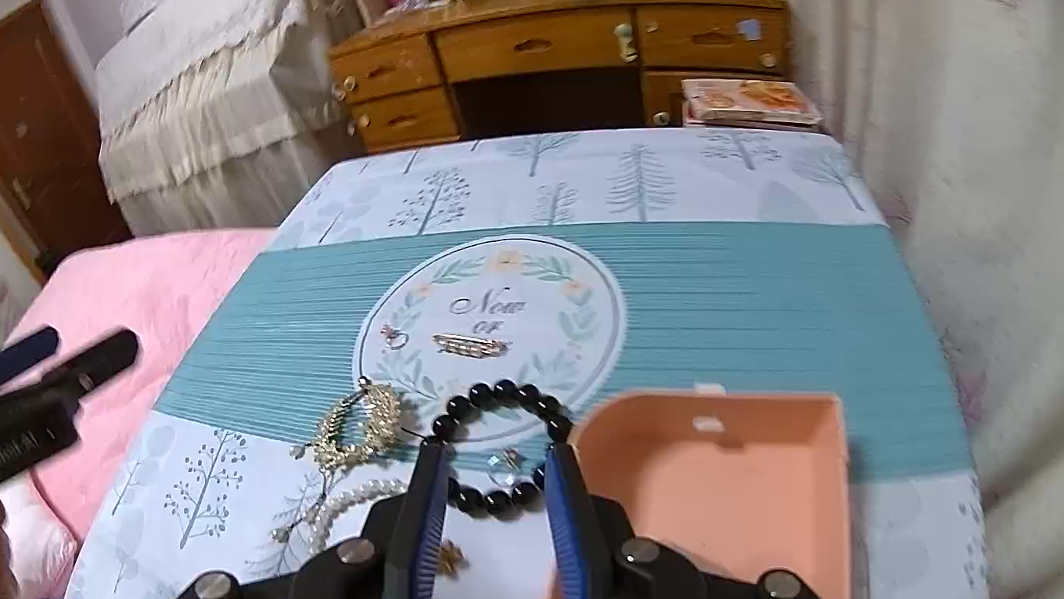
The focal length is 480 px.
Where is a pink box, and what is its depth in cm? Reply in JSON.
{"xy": [728, 477], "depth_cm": 22.3}
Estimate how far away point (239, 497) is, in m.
0.295
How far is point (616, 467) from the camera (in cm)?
24.0
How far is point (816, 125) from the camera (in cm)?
64.7
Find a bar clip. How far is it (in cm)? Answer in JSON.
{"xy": [472, 345], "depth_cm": 33.8}
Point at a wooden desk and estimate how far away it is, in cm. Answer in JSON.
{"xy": [556, 46], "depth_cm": 96.3}
